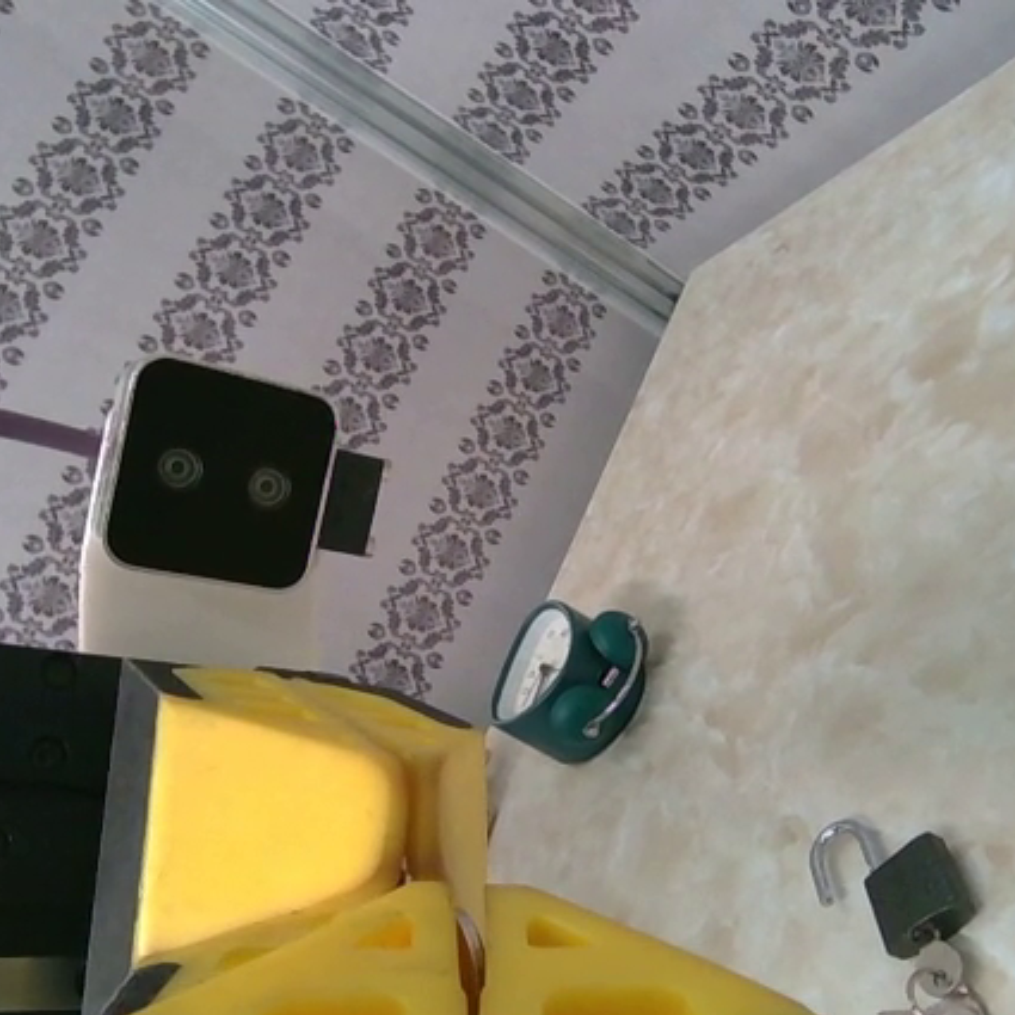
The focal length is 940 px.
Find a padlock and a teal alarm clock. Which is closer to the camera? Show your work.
Padlock: at (918, 894), depth ≈ 29.9 cm
Teal alarm clock: at (574, 674), depth ≈ 52.3 cm
Comparison: 29.9 < 52.3
Answer: padlock
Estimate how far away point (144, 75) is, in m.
0.75
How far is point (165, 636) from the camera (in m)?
0.18
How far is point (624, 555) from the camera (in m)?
0.66
